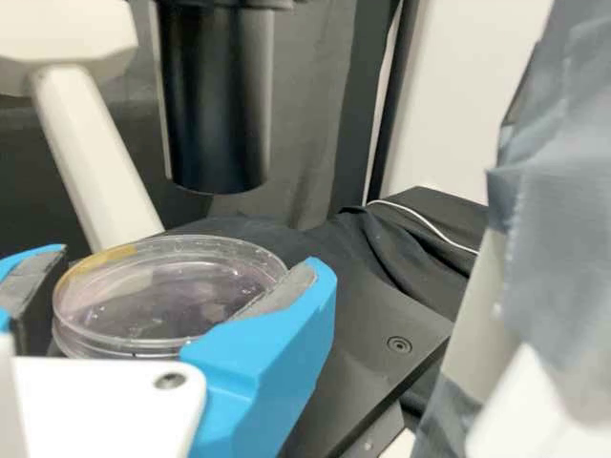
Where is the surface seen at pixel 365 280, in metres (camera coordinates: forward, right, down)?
(0.270, 0.038, 0.033)

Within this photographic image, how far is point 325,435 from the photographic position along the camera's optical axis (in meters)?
0.178

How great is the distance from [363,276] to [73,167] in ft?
0.658

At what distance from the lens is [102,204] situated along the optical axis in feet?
0.902

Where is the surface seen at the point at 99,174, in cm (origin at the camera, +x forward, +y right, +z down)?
(28.0, -13.3, -3.5)

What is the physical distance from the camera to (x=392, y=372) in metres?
0.205

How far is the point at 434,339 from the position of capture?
0.227 meters

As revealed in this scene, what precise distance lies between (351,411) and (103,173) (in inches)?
8.35

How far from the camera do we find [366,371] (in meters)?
0.206

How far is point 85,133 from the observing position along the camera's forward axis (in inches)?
11.27

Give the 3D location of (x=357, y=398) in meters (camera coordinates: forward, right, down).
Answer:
(0.193, 0.023, 0.076)

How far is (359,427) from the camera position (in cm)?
18.5

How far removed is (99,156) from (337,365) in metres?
0.203

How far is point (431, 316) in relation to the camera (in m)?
0.243

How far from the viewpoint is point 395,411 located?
0.203 m
